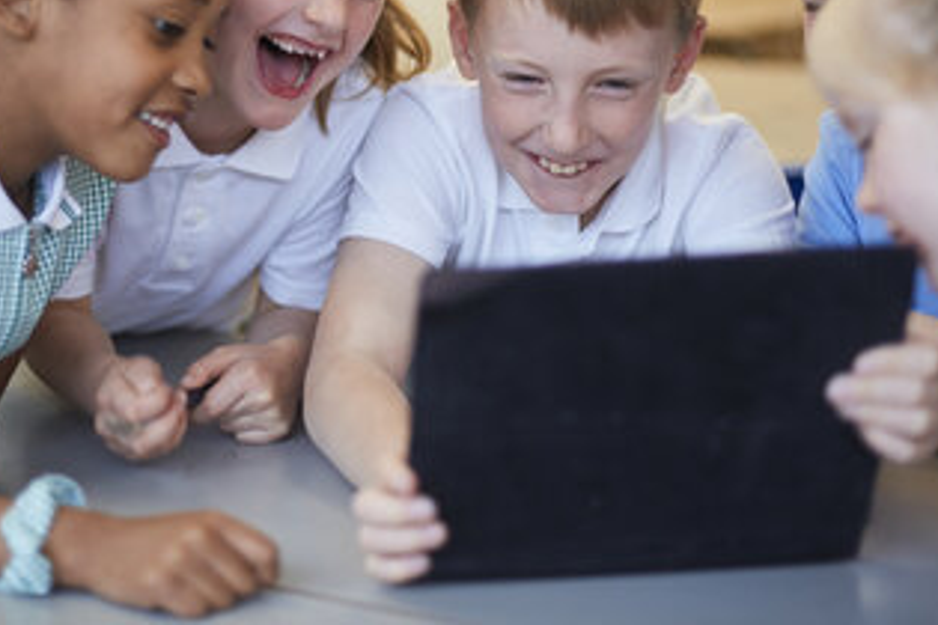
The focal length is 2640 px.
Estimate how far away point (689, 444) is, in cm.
135.3
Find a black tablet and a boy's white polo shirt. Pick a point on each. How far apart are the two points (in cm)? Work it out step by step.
Black tablet: at (650, 409), depth ~ 134.5 cm
Boy's white polo shirt: at (498, 218), depth ~ 175.0 cm
Offset in the image plane ~ 10.5 cm
Depth offset = 175.0 - 134.5 = 40.5 cm
Total distance = sqrt(offset in the image plane**2 + depth offset**2) = sqrt(10.5**2 + 40.5**2) = 41.8 cm
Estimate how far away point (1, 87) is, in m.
1.530
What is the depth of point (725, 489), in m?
1.371
